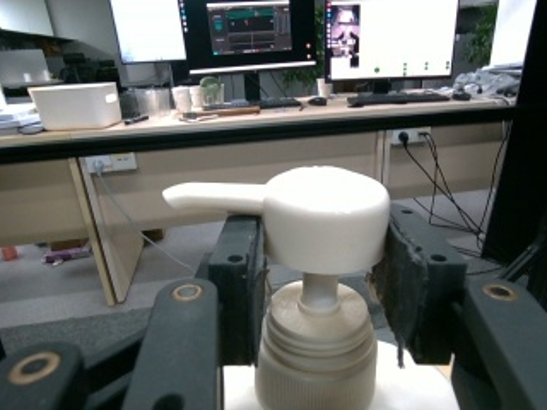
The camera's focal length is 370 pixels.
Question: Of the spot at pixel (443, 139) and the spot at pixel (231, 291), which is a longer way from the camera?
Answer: The spot at pixel (443, 139)

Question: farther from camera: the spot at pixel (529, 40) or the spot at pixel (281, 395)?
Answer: The spot at pixel (529, 40)

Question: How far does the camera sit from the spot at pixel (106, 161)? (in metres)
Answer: ~1.37 m

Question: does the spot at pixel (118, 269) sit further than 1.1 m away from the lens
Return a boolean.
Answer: True

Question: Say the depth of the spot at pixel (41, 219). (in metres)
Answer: ~1.43 m

